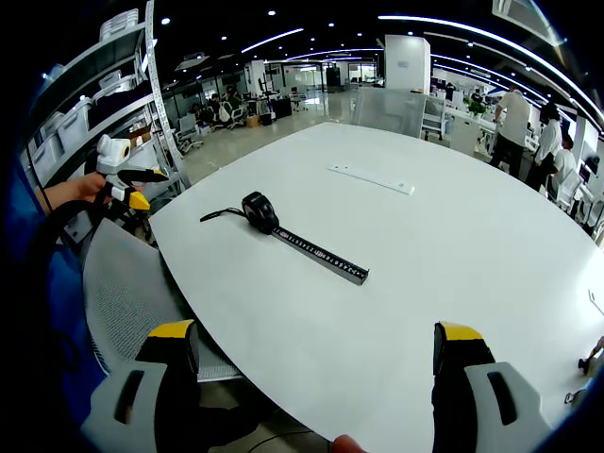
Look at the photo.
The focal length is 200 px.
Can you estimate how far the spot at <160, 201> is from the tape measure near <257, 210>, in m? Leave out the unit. 1.354
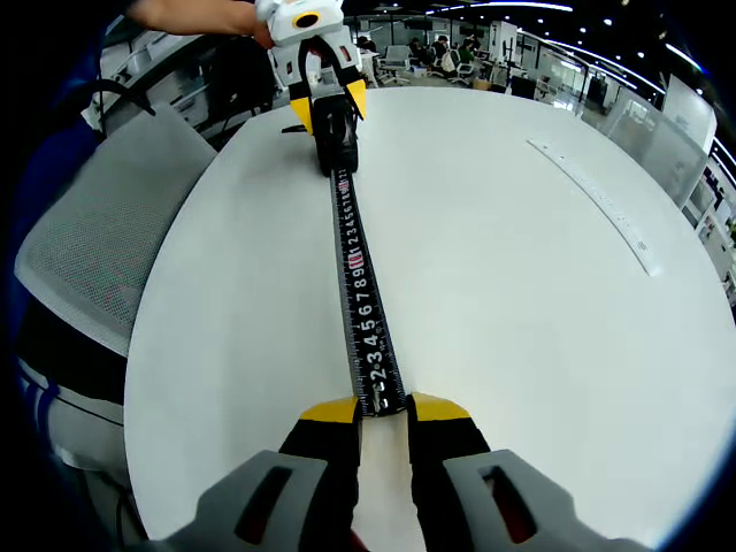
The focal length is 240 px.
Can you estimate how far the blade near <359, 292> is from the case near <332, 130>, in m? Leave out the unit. 0.172
